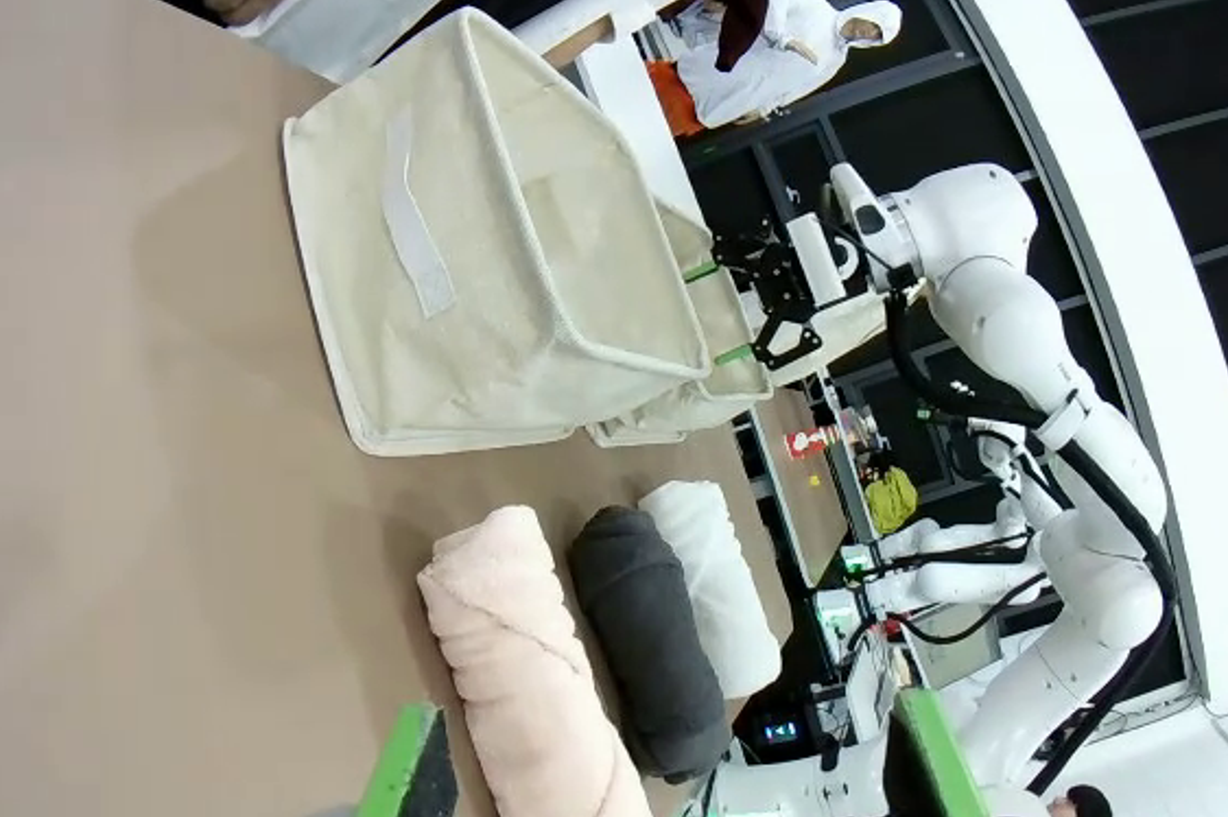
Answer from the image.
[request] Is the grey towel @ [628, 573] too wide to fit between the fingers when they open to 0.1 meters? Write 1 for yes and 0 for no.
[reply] 0
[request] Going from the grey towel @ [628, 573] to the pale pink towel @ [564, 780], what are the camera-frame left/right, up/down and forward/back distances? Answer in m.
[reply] left 0.026 meters, down 0.089 meters, back 0.173 meters
